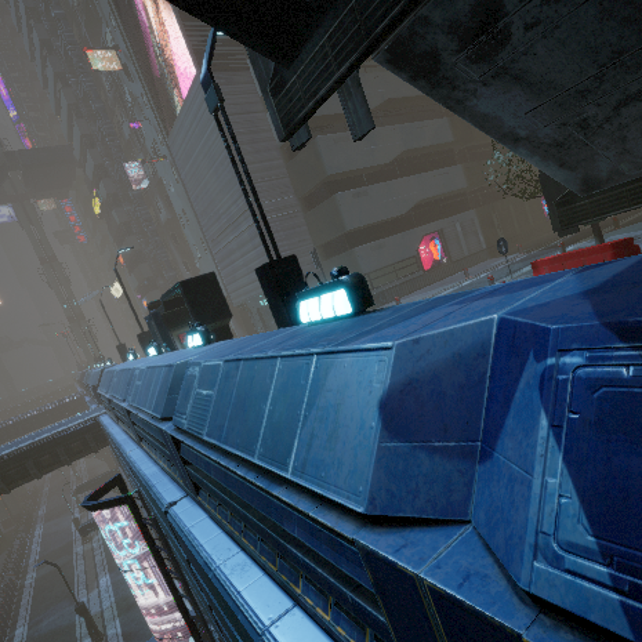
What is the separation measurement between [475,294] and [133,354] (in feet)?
63.0

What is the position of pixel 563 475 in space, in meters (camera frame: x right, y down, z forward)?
(0.81, 0.52, 1.37)

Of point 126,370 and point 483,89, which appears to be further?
point 126,370

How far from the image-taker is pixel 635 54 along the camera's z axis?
601cm

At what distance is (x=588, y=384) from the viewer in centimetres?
139

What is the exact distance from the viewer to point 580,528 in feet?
4.17

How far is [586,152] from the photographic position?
8.17 m

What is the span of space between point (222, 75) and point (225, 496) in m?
26.6

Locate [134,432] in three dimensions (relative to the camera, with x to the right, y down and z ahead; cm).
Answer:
(-498, 308, 1235)

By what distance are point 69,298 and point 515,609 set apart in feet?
254

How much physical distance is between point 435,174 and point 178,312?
18554 mm

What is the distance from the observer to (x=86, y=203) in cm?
7463

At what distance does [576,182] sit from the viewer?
916 centimetres

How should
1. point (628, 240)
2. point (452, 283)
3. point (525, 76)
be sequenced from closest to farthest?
point (525, 76) < point (628, 240) < point (452, 283)

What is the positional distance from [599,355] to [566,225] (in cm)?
1032

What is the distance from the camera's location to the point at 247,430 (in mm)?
3946

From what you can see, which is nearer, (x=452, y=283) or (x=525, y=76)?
(x=525, y=76)

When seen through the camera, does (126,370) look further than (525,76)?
Yes

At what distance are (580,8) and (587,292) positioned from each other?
569 cm

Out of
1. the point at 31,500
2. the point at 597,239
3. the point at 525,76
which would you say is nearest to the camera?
the point at 525,76

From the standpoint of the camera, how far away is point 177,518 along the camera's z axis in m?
6.83

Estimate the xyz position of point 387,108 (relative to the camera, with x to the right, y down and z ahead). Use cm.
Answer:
(424, -1307, 2804)

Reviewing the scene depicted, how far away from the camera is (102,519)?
30454 mm
